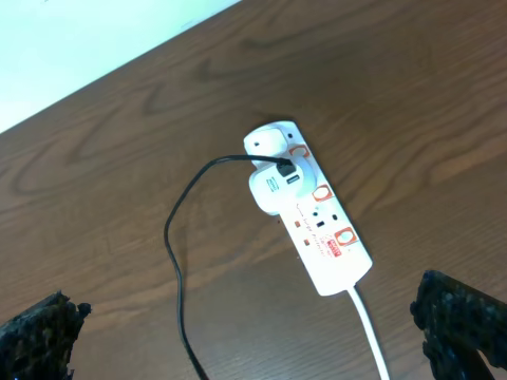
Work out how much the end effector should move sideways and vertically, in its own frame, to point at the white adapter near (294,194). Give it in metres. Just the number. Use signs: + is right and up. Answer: [+0.064, -0.085]
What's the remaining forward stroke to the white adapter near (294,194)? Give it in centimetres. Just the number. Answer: 25.6
